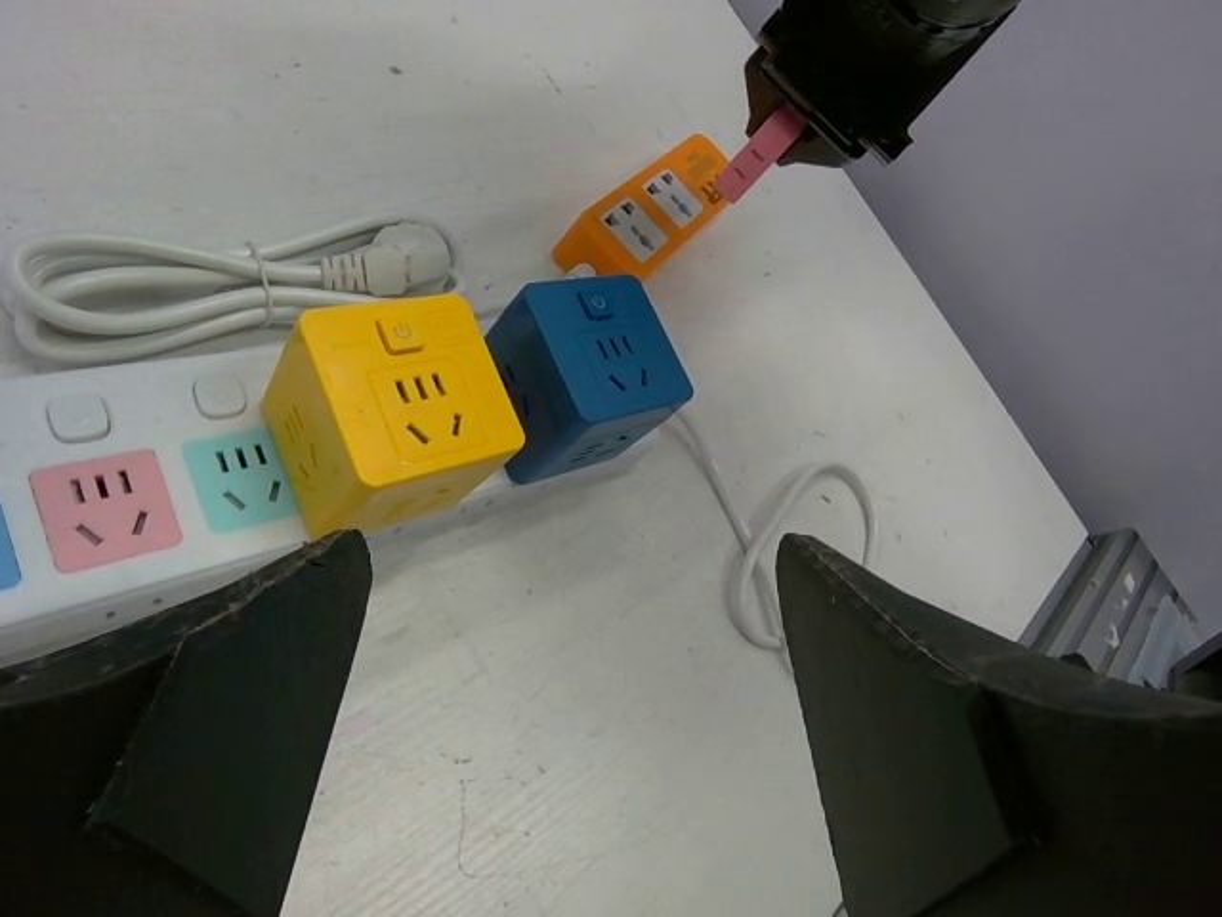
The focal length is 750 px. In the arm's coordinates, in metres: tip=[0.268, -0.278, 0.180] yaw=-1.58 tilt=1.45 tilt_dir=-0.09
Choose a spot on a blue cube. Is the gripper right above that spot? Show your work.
Blue cube: at (587, 373)
Where the gripper would land: (345, 711)
Error right in the image ≈ 0.042 m
Error up in the image ≈ 0.106 m
Image right, in the arm's axes = (cos(yaw), sin(yaw)) = (cos(-1.58), sin(-1.58)) = (-0.009, -1.000)
Image up, in the arm's axes = (-sin(yaw), cos(yaw)) = (1.000, -0.009)
Move = error right × image right + error up × image up = 0.042 × (-0.009, -1.000) + 0.106 × (1.000, -0.009) = (0.106, -0.043) m
New position = tip + move = (0.268, -0.278) + (0.106, -0.043) = (0.374, -0.321) m
Distance to move = √(0.106² + (-0.043)²) = 0.114 m
Lined up (within 0.02 m)? 0.114 ≥ 0.02, so no
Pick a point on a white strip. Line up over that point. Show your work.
White strip: at (50, 411)
Where the gripper would land: (345, 711)
Error right in the image ≈ -0.113 m
Error up in the image ≈ 0.069 m
Image right, in the arm's axes = (cos(yaw), sin(yaw)) = (cos(-1.58), sin(-1.58)) = (-0.009, -1.000)
Image up, in the arm's axes = (-sin(yaw), cos(yaw)) = (1.000, -0.009)
Move = error right × image right + error up × image up = -0.113 × (-0.009, -1.000) + 0.069 × (1.000, -0.009) = (0.070, 0.112) m
New position = tip + move = (0.268, -0.278) + (0.070, 0.112) = (0.338, -0.166) m
Distance to move = √(0.070² + 0.112²) = 0.132 m
Lined up already (within 0.02 m)? 0.132 ≥ 0.02, so no
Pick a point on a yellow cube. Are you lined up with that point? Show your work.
Yellow cube: at (392, 411)
Where the gripper would land: (345, 711)
Error right in the image ≈ -0.024 m (measured in the arm's xy plane; from this camera angle, the point appears right of the landing spot)
Error up in the image ≈ 0.067 m
Image right, in the arm's axes = (cos(yaw), sin(yaw)) = (cos(-1.58), sin(-1.58)) = (-0.009, -1.000)
Image up, in the arm's axes = (-sin(yaw), cos(yaw)) = (1.000, -0.009)
Move = error right × image right + error up × image up = -0.024 × (-0.009, -1.000) + 0.067 × (1.000, -0.009) = (0.067, 0.023) m
New position = tip + move = (0.268, -0.278) + (0.067, 0.023) = (0.335, -0.255) m
Distance to move = √(0.067² + 0.023²) = 0.071 m
Lined up (within 0.02 m)? 0.071 ≥ 0.02, so no
